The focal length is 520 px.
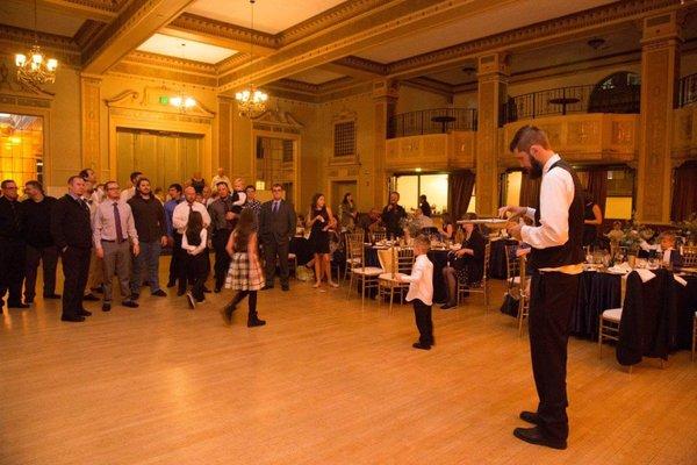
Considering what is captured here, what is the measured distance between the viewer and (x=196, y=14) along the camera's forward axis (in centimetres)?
1022

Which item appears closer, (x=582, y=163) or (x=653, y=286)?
(x=653, y=286)

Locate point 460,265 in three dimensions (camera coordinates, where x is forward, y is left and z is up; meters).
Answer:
(7.05, -1.53, -0.45)

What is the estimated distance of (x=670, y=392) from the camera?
3.97 metres

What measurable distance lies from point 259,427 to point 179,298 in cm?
441

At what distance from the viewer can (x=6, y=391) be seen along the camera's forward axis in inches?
150

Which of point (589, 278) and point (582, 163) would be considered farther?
point (582, 163)

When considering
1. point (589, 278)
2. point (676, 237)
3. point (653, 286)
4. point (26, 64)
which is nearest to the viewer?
point (653, 286)

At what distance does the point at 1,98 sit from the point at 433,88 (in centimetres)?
1139

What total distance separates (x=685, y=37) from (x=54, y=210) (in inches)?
506

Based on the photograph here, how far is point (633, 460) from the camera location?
9.52 ft

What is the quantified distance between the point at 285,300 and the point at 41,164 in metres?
8.78

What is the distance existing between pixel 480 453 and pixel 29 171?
13.1 metres

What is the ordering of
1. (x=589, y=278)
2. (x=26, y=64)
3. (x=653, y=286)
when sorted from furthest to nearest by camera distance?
(x=26, y=64) > (x=589, y=278) > (x=653, y=286)

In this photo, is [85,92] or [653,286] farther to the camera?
[85,92]

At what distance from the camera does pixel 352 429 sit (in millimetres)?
3260

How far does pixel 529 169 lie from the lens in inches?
121

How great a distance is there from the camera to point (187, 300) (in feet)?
22.9

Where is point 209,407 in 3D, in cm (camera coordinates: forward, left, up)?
(358, 96, -121)

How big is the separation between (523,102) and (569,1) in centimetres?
517

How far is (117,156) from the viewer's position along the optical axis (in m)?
13.4

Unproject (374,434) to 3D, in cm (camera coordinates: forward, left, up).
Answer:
(320, -16, -125)

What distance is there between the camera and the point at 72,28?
11.3m
